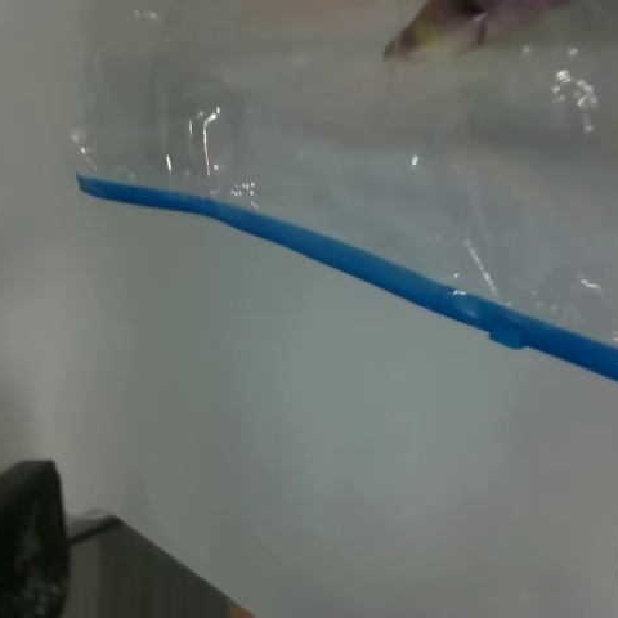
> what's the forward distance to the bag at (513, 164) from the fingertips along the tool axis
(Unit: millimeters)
208 mm.
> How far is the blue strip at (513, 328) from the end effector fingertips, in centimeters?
21.1 cm.
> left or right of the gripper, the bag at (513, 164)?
Right.
